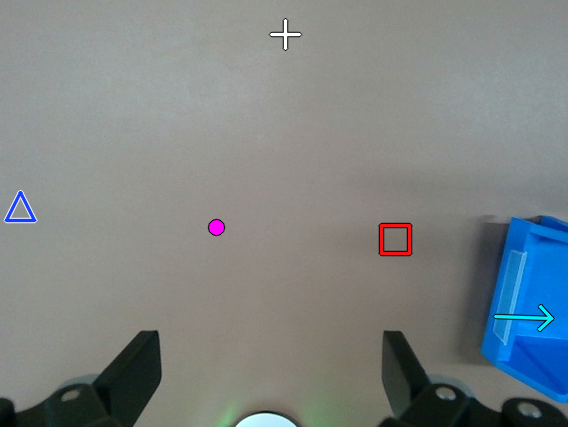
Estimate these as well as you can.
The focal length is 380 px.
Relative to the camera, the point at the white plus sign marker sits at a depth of 578 millimetres.
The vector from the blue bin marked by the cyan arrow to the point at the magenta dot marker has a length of 605 millimetres.
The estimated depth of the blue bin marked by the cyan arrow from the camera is 640 millimetres.
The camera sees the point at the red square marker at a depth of 638 millimetres.
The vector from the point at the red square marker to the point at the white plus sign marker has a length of 375 millimetres.
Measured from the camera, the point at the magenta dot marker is 655 millimetres away.
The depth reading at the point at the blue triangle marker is 673 millimetres.
